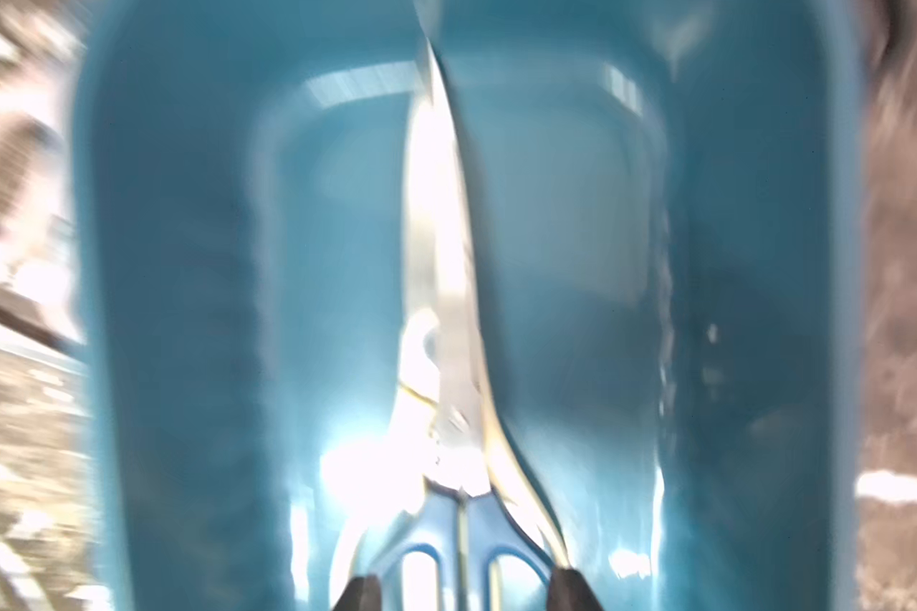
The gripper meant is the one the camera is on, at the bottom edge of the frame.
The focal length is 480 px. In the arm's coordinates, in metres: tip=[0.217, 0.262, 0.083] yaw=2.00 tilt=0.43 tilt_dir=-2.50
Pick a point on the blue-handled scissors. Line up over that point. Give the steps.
Blue-handled scissors: at (466, 531)
Where the gripper would land: (476, 475)
Error right in the image ≈ -0.003 m
Error up in the image ≈ -0.019 m
Image right, in the arm's axes = (cos(yaw), sin(yaw)) = (cos(2.00), sin(2.00)) = (-0.416, 0.909)
Image up, in the arm's axes = (-sin(yaw), cos(yaw)) = (-0.909, -0.416)
Move = error right × image right + error up × image up = -0.003 × (-0.416, 0.909) + (-0.019) × (-0.909, -0.416) = (0.019, 0.005) m
Target = tip + move = (0.217, 0.262) + (0.019, 0.005) = (0.236, 0.267) m
Distance to move = √(0.019² + 0.005²) = 0.01965 m
Lined up already (within 0.02 m)? 0.01965 < 0.02, so yes
